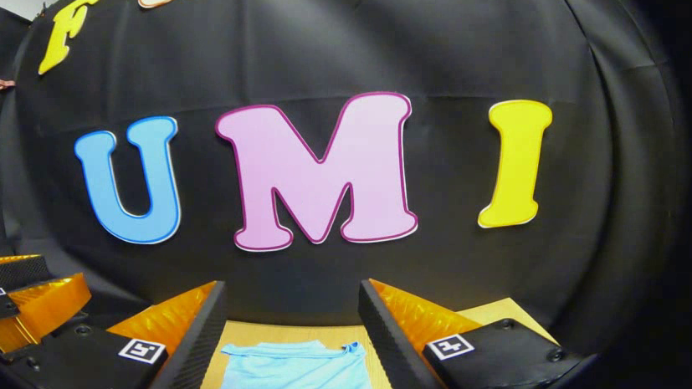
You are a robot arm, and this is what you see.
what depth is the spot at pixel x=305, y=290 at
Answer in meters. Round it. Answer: 0.56
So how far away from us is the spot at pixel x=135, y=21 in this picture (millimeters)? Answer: 349
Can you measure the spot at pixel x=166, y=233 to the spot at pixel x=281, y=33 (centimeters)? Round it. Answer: 54
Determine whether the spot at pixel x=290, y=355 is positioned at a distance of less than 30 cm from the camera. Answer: nope
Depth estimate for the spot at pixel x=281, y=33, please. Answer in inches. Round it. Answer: 17
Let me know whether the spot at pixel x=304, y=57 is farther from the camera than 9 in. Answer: yep
